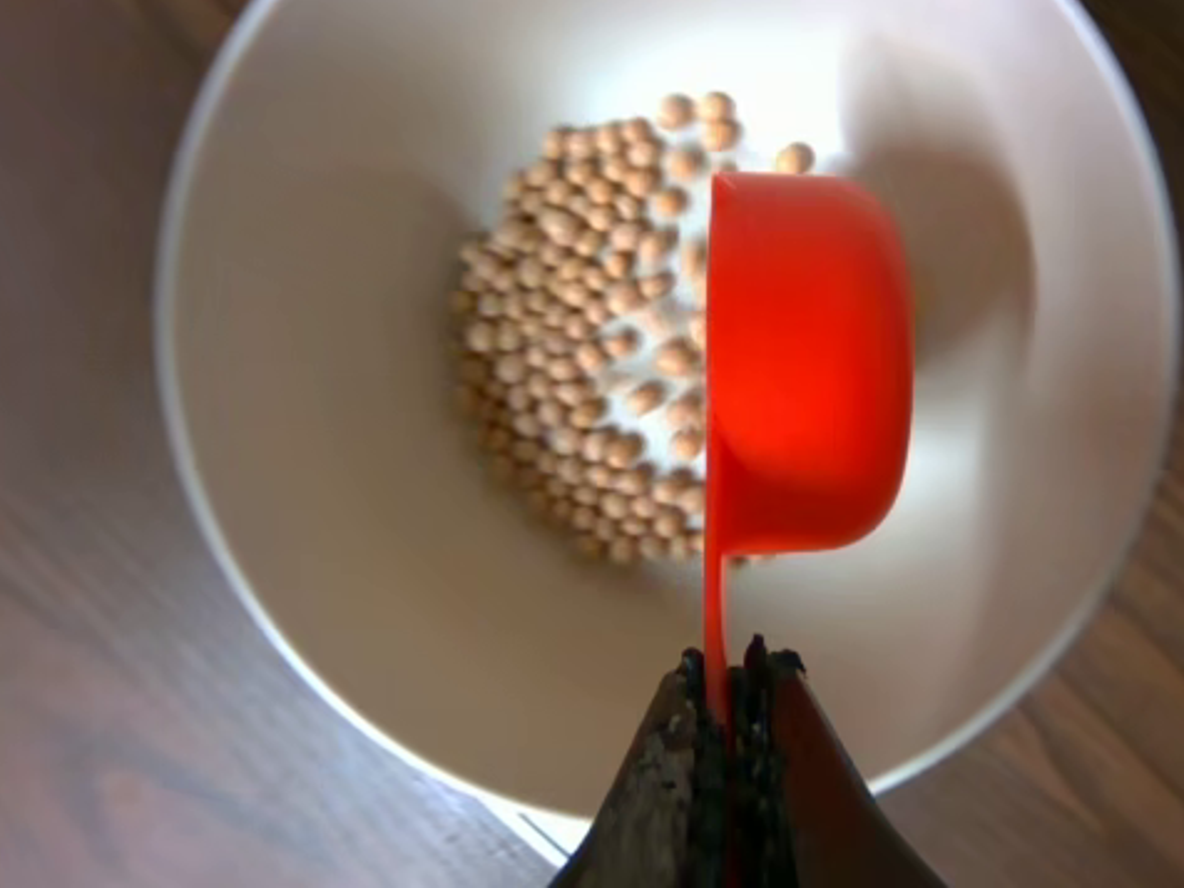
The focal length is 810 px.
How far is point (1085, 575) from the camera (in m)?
0.12
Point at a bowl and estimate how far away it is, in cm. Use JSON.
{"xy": [486, 647], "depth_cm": 16.7}
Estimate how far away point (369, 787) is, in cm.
26.5
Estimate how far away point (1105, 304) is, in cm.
12.4
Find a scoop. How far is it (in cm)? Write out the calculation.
Location: (807, 294)
Opposite edges: (708, 447), (907, 449)
Size in pixels = √((907 - 708)² + (449 - 447)²) = 199 px
True size ≈ 2.8 cm
Distance = focal length × true size / size in pixels = 810 × 2.8 / 199 = 11.4 cm
